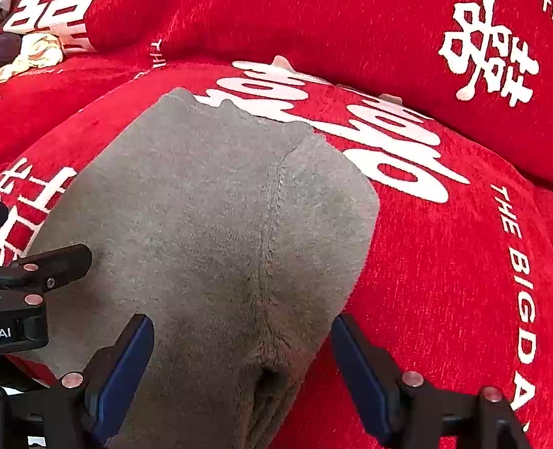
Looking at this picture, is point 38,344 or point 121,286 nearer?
point 38,344

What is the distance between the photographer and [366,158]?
0.31 meters

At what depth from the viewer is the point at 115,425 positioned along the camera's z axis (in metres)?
0.06

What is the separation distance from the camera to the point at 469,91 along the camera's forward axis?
370 millimetres

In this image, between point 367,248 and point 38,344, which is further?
point 367,248

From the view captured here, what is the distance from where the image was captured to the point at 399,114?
1.386ft

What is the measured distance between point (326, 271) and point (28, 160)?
14.39 inches

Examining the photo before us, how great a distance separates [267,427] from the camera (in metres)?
0.12

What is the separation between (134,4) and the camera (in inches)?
16.32

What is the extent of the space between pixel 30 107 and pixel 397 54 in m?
0.61

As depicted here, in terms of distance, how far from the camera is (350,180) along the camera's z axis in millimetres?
217

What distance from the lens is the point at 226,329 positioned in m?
0.14

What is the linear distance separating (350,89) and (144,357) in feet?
1.62

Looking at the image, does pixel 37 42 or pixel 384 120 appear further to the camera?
pixel 37 42

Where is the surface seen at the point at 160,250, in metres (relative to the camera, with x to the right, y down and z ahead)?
(-0.067, 0.015, 0.166)

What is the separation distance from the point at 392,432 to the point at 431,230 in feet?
0.73

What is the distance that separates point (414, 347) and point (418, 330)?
13 millimetres

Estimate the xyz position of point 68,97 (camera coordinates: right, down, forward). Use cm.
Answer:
(-35.9, -23.4, 41.2)

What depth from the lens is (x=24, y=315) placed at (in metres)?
0.07

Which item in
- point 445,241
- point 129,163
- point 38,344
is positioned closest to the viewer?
point 38,344

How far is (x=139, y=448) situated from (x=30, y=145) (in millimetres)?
407

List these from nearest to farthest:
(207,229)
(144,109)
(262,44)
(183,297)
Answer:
(183,297) < (207,229) < (144,109) < (262,44)

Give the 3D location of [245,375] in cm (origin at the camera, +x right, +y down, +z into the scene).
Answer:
(-1.2, 6.4, 11.8)
